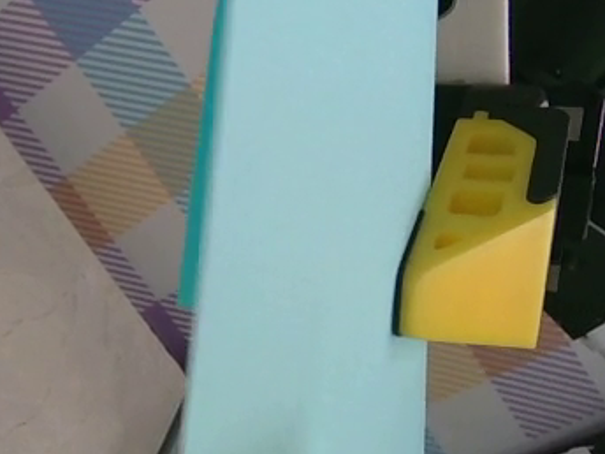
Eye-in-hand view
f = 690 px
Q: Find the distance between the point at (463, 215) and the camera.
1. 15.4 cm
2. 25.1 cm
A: 1
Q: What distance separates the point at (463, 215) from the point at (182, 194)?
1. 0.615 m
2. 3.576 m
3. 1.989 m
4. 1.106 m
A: 1
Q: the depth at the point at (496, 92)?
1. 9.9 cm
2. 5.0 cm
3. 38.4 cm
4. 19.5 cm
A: 4
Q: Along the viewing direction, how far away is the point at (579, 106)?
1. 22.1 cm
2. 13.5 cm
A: 1
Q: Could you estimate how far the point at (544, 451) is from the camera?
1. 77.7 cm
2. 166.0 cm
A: 1
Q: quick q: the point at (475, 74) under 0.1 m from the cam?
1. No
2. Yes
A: 1
